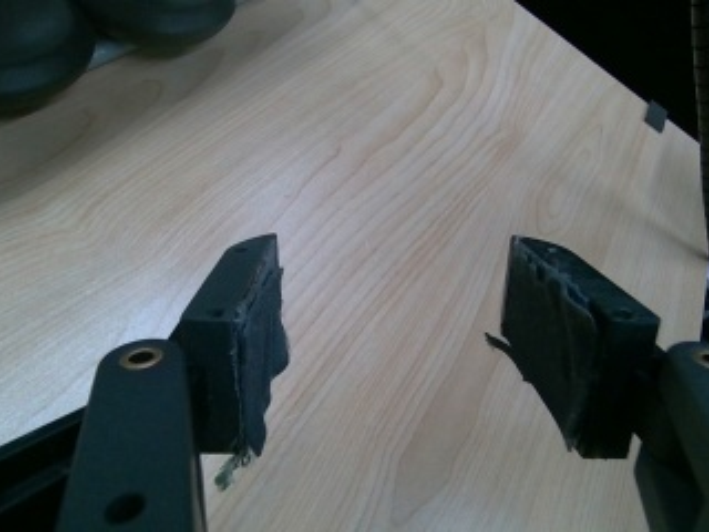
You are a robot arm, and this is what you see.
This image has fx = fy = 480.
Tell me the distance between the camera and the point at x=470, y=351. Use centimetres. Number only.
24.4
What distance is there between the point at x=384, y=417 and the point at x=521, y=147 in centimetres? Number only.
23.9
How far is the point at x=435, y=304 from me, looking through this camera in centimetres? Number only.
25.0
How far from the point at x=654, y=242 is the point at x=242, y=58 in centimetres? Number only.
31.9
